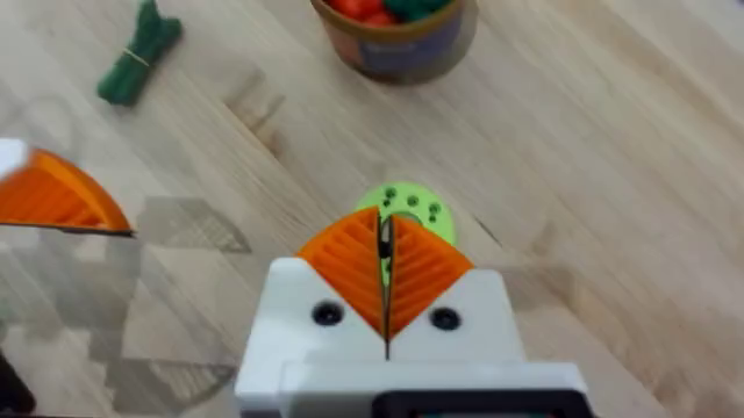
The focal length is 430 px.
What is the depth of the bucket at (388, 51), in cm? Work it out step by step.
Real span ≈ 10.6 cm
Edge pixels: (330, 38), (456, 38)
Apparent span = 456 − 330 = 126 px
Depth = focal length × real span / apparent span = 430 × 10.6 / 126 = 36.2 cm
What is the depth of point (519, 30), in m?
0.40
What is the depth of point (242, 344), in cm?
36.0
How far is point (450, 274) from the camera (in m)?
0.15
